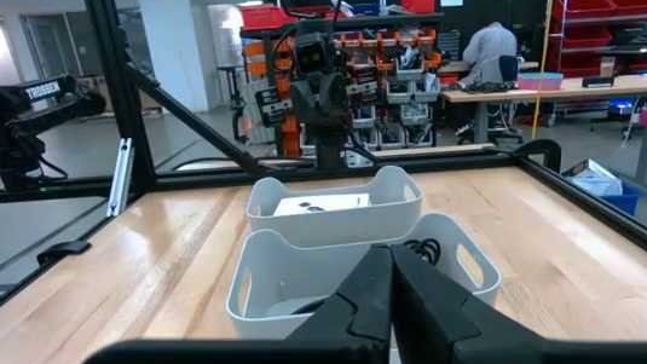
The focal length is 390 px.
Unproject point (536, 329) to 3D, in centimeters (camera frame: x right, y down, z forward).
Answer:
(18.3, 12.7, 32.2)

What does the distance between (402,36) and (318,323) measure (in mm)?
2114

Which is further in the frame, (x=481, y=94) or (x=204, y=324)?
(x=481, y=94)

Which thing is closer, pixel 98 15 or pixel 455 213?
pixel 455 213

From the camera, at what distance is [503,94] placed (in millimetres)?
2082

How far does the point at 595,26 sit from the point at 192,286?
433.7cm

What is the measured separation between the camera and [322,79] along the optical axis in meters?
0.66

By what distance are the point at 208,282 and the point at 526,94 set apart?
6.779 ft

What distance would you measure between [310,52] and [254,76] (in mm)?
1966

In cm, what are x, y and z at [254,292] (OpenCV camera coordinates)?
(-6.4, 10.4, 37.1)

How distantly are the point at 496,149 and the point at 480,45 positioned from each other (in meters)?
2.74

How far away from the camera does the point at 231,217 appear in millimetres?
609

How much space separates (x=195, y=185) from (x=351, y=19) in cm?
155.0

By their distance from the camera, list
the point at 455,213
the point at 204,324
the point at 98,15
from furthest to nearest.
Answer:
the point at 98,15, the point at 455,213, the point at 204,324

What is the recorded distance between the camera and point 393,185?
0.51 m

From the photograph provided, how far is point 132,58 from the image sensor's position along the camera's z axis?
2.268 feet

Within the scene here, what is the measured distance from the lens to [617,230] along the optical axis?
463mm

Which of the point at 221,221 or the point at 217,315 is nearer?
the point at 217,315

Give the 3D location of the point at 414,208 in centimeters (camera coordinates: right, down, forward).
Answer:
(9.6, 2.8, 40.6)

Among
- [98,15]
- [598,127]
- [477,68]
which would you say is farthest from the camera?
[598,127]

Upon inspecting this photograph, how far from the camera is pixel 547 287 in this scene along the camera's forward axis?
0.38m

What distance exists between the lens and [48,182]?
790mm

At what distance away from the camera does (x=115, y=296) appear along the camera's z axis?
43.4cm
